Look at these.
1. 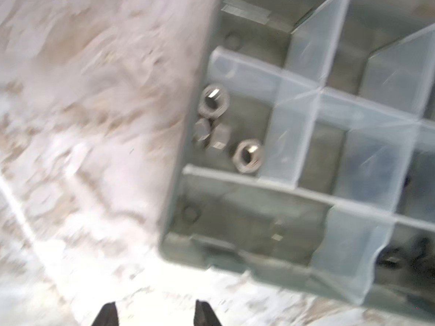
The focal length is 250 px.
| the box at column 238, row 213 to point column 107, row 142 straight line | 13 cm. |
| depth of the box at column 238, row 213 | 23 cm. |
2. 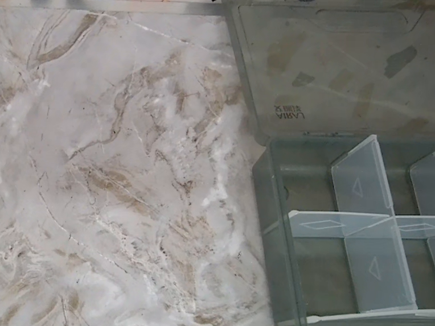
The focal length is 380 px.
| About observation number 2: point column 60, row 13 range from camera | 40 cm. |
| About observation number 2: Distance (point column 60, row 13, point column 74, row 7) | 2 cm. |
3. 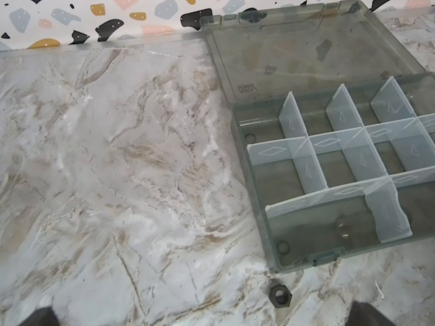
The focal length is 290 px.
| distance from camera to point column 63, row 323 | 30 cm. |
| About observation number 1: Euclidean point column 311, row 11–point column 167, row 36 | 11 cm. |
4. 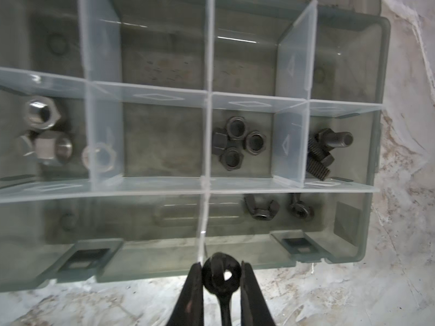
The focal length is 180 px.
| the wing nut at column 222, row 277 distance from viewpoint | 8 cm. |
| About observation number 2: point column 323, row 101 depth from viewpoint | 44 cm. |
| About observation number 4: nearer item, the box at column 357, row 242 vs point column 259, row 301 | Point column 259, row 301. |
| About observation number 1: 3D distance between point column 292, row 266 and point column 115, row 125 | 20 cm. |
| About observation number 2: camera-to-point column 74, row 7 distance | 41 cm. |
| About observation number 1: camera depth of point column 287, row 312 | 24 cm. |
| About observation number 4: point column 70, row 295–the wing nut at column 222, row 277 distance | 18 cm. |
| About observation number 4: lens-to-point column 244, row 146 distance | 18 cm. |
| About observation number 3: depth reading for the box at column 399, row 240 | 33 cm. |
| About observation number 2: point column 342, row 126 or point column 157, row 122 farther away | Point column 342, row 126. |
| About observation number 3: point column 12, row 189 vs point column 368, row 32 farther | Point column 368, row 32. |
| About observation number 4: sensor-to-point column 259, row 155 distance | 19 cm. |
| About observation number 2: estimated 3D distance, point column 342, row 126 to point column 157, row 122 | 18 cm. |
